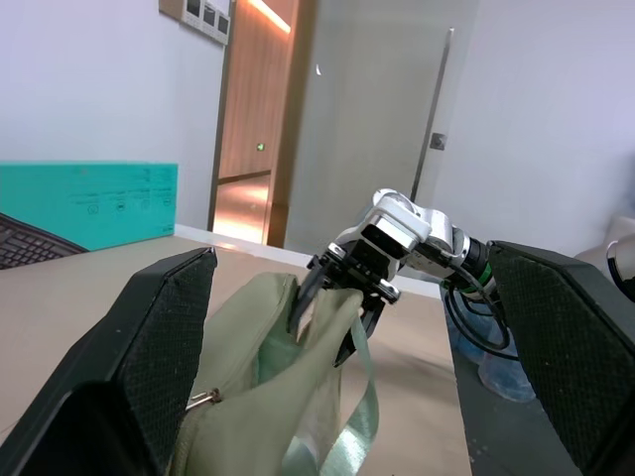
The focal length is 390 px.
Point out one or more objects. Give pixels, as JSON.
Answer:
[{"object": "pouch", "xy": [269, 397]}]

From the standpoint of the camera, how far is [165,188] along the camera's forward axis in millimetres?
829

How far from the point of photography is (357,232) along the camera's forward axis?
0.320 metres

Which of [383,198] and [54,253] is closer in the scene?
[383,198]

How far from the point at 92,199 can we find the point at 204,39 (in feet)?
2.259

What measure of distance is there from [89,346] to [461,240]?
1.304 feet

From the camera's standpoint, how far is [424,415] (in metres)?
0.413

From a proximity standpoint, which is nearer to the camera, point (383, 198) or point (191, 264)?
point (191, 264)

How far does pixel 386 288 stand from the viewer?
33.8 centimetres

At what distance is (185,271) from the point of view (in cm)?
8.3

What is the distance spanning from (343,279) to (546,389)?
257 mm

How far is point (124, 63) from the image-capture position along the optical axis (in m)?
0.869

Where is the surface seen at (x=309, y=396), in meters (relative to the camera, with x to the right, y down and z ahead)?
(-0.004, 0.078, 0.194)

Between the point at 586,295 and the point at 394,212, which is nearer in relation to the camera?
the point at 586,295

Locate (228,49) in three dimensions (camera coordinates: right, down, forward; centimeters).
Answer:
(-29.3, -62.4, 127.2)

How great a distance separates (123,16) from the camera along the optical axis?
84.2cm

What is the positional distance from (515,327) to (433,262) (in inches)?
12.80

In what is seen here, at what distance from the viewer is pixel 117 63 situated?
85.3 cm
